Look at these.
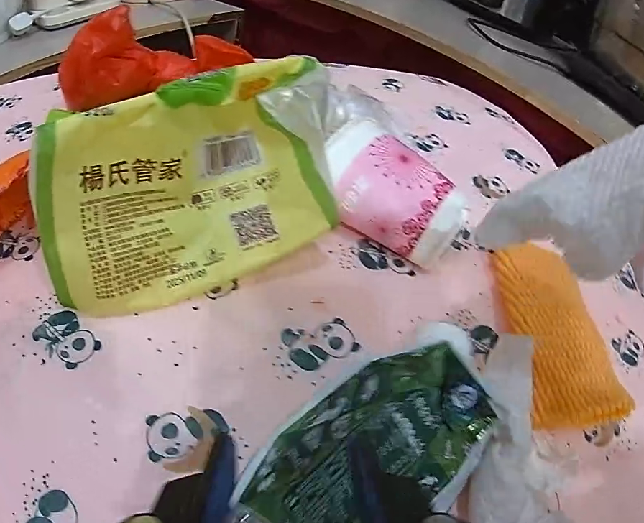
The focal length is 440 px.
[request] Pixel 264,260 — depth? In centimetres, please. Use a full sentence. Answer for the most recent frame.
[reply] From the lens, pixel 264,260 is about 21.8 cm away.
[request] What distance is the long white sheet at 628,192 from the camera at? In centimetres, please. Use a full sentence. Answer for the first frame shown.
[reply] The long white sheet at 628,192 appears at a camera distance of 11.6 cm.
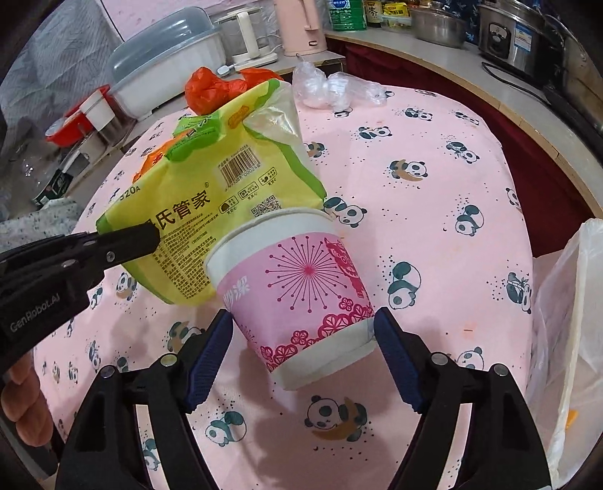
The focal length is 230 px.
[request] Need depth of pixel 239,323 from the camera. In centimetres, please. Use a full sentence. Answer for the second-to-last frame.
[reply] From the lens, pixel 239,323 is about 20.8 cm away.
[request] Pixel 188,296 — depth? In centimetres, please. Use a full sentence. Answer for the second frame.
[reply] The range from the camera to pixel 188,296 is 14.5 cm.
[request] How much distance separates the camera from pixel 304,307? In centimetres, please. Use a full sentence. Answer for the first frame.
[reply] The photo places pixel 304,307 at a depth of 22.1 cm.
